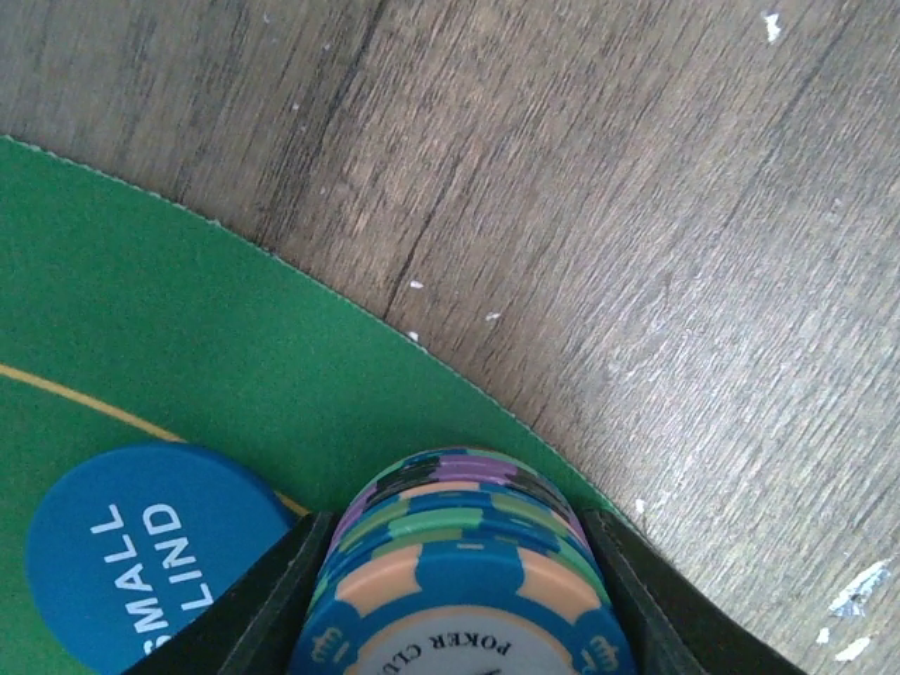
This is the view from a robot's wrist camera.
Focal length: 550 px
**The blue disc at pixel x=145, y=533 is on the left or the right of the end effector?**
Left.

